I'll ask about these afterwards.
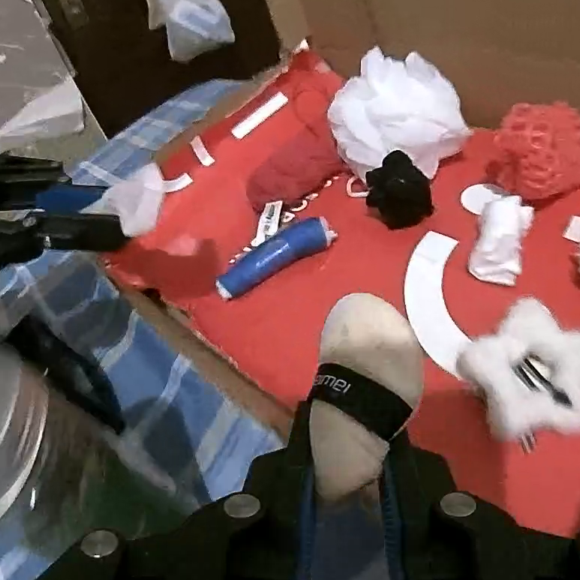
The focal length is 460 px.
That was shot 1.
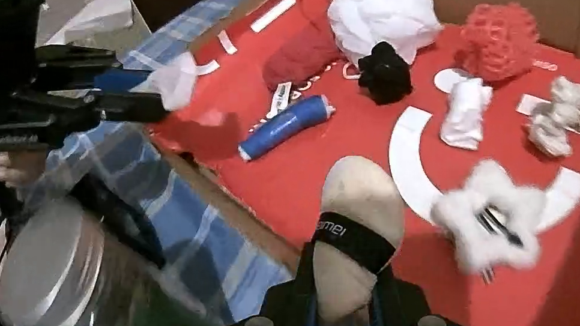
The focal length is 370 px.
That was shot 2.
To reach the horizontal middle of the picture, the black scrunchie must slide left.
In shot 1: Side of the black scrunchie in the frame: right.
